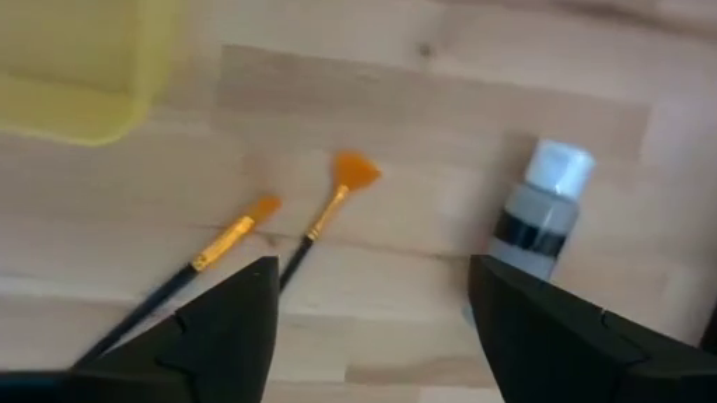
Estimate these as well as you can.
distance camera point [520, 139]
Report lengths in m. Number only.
0.236
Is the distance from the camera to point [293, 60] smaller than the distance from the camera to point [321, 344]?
yes
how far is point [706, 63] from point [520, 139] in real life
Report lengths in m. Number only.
0.102
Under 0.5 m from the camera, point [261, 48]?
yes
